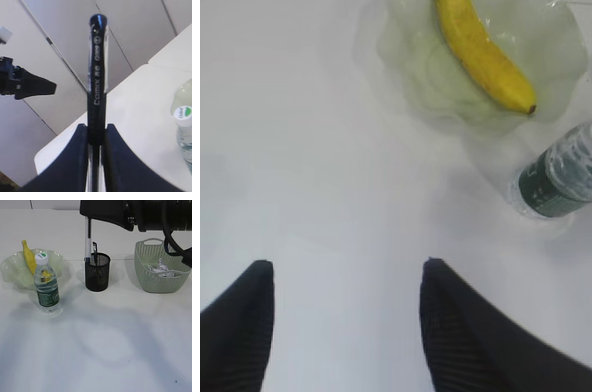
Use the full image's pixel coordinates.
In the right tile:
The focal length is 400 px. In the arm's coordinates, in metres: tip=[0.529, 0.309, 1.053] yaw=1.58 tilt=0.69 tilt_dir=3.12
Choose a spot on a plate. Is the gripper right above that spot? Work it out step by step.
Plate: at (560, 49)
Spot straight below the gripper: (336, 309)
Gap right in the image ≈ 0.237 m
Gap up in the image ≈ 0.268 m
Image right, in the arm's axes = (cos(yaw), sin(yaw)) = (cos(1.58), sin(1.58)) = (-0.009, 1.000)
Image up, in the arm's axes = (-sin(yaw), cos(yaw)) = (-1.000, -0.009)
Move = gap right * image right + gap up * image up = 0.237 * (-0.009, 1.000) + 0.268 * (-1.000, -0.009) = (-0.270, 0.235) m
Goal = tip + move = (0.529, 0.309) + (-0.270, 0.235) = (0.259, 0.544) m
Distance to move = sqrt((-0.270)^2 + 0.235^2) = 0.358 m
Lined up (within 0.02 m)? 0.358 >= 0.02, so no
